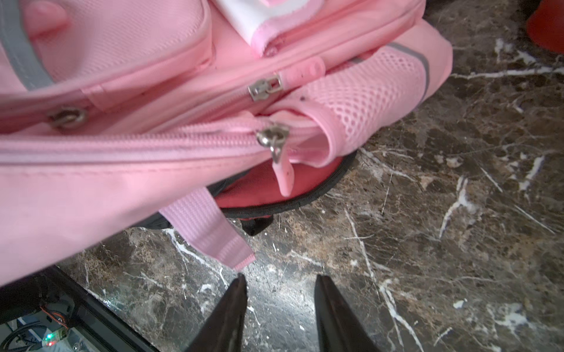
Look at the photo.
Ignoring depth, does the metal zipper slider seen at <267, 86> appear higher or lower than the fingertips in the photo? Higher.
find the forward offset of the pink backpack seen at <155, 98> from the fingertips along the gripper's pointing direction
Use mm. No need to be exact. About 50 mm.
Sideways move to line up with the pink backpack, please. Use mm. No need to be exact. 69 mm to the left.
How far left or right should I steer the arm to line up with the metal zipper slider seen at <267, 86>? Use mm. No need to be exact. 9 mm to the left.
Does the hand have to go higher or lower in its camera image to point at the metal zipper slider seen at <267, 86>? Up.
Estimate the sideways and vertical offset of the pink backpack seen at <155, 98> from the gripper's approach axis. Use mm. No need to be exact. 69 mm to the left, then 75 mm up.
